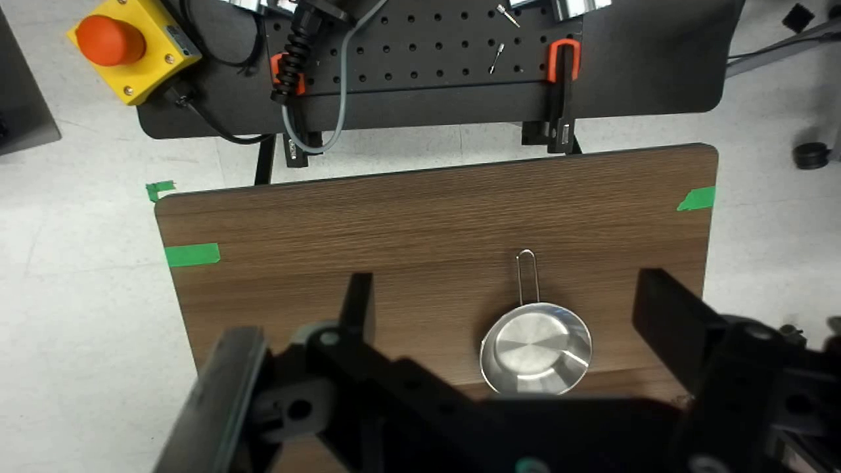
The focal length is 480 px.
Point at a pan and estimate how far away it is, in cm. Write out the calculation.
Pixel: (535, 351)
Endpoints: (503, 316), (591, 352)
Size in pixels = √((591 - 503)² + (352 - 316)²) = 95 px
Physical size ≈ 12.1 cm
Depth = focal length × physical size / size in pixels = 480 × 12.1 / 95 = 61.1 cm
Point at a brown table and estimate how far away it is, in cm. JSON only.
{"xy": [420, 216], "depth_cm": 54.9}
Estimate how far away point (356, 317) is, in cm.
12.7
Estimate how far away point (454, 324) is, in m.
0.60
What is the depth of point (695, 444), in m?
0.07
